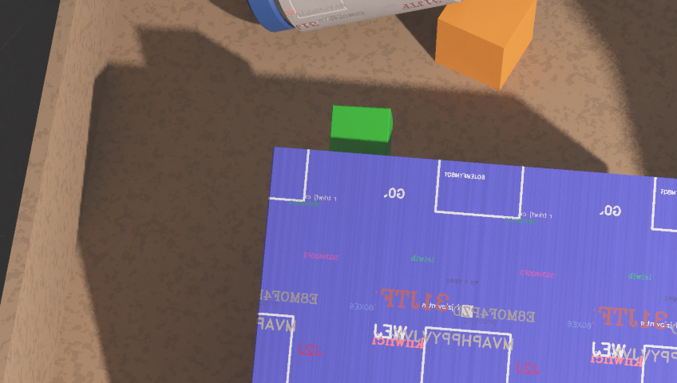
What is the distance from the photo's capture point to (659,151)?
1251 mm

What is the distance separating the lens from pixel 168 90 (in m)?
1.271

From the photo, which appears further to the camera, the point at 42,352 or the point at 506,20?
the point at 506,20

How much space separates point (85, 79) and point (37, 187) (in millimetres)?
122

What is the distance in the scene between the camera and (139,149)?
4.102ft

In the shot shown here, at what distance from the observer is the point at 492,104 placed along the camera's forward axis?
49.87 inches

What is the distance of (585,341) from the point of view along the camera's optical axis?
1.088 metres

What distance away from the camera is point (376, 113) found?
3.734 ft

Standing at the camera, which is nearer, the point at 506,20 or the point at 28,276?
the point at 28,276

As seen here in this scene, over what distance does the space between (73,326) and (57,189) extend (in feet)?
0.272

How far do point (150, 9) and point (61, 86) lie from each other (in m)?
0.175

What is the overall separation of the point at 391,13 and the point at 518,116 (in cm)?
9.0

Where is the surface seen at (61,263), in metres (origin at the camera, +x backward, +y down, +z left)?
(-1.176, 0.037, 0.140)

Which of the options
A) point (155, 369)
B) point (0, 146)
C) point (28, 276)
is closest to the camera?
point (28, 276)

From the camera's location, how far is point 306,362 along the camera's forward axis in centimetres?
109.0

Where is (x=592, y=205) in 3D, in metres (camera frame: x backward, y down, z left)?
(-1.099, 0.007, -0.120)

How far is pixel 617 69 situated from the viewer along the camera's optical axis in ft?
4.197
